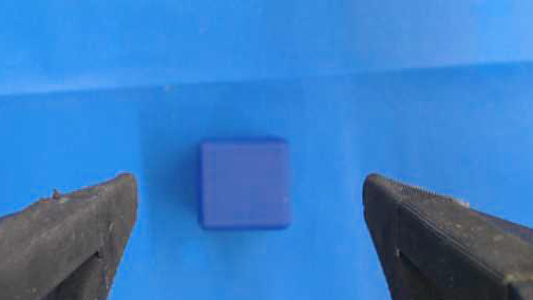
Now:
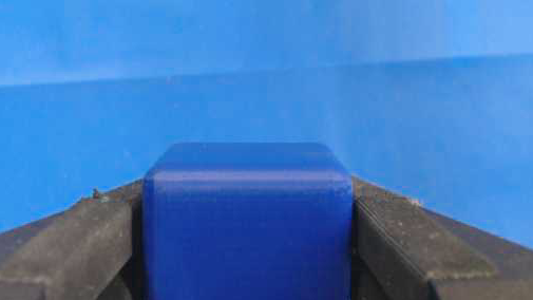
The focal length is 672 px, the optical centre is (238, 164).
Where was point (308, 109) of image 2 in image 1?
[320, 122]
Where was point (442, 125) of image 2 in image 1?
[470, 139]
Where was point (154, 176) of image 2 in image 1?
moved
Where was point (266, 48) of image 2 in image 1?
[273, 53]
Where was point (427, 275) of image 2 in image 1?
on the gripper
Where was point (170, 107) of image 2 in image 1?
[166, 120]
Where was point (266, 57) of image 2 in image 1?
[273, 64]
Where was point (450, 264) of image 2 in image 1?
on the gripper
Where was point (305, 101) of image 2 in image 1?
[317, 114]
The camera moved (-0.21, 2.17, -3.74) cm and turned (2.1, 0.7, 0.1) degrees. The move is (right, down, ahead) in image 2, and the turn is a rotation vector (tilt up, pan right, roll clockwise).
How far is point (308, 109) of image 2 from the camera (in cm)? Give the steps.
Match in image 1: (320, 122)
Lens distortion: small
Without the rotation = (320, 122) rotated by (-2.1, -0.7, -0.1) degrees = (312, 147)
Shift in y = 147 − 109 = 38 px
Pixels from centre = 147 − 164 = -17 px
Depth = (focal length × move down − pixels from centre × move ahead) / shift = (672 × 2.17 − (-17) × (-3.74)) / 38 = (1458.24 − 63.58) / 38 = 1394.66 / 38 = 36.7 cm
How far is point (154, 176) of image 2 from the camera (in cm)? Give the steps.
Match in image 1: it moved, so can't triangulate
Estimated depth ≈ 13.4 cm
